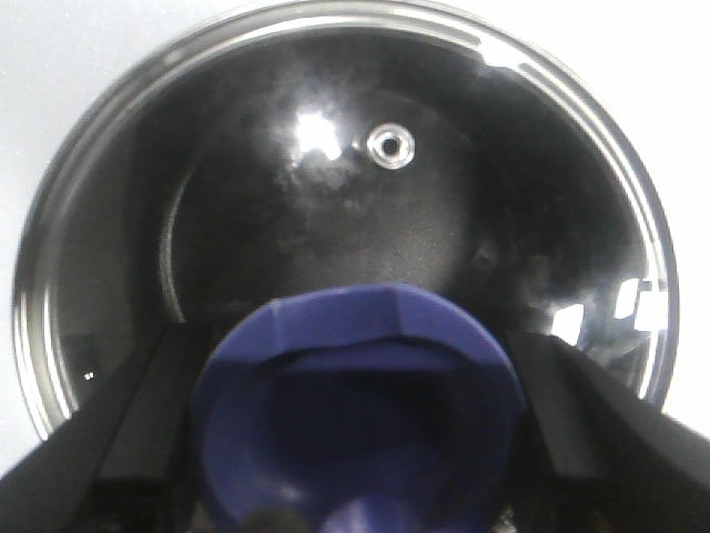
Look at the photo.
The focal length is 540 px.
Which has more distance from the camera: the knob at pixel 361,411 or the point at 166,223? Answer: the point at 166,223
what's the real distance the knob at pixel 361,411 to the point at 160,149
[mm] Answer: 106 mm
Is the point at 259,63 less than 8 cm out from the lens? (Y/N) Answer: N
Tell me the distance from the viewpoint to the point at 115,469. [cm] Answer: 7.3 cm
